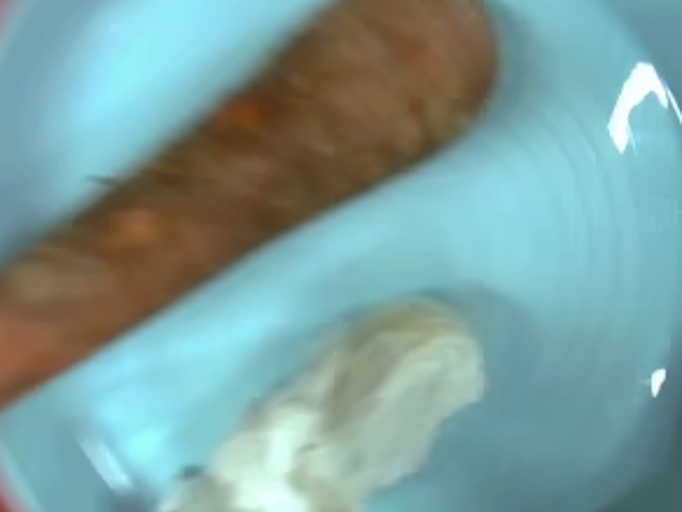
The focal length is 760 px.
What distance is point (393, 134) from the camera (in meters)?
0.135

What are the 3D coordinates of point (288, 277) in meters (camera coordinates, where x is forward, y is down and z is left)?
(0.170, 0.005, 0.011)

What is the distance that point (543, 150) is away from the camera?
17.7 cm

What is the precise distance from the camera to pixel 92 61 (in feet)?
0.507

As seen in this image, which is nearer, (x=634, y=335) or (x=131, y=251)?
(x=131, y=251)

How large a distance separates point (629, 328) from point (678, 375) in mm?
18

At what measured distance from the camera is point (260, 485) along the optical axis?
14.5cm

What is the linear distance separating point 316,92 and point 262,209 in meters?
0.022

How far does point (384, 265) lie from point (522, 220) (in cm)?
3.5

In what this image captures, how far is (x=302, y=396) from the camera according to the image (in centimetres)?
14.6

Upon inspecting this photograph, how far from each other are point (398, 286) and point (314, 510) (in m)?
0.054

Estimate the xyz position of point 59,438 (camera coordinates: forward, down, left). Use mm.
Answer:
(154, 36, 56)

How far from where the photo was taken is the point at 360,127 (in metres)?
0.132

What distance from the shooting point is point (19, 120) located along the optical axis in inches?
5.70

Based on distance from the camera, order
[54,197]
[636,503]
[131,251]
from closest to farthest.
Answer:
1. [131,251]
2. [54,197]
3. [636,503]

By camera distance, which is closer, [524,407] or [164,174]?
[164,174]

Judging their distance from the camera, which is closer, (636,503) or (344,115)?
(344,115)

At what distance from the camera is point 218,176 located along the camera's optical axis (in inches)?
5.16

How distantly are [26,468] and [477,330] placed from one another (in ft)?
0.324

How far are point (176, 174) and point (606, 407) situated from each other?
11.9 cm

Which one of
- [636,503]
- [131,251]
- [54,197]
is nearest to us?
[131,251]

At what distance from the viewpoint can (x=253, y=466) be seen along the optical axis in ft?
0.477

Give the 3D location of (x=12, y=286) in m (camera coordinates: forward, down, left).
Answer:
(0.126, 0.005, 0.052)
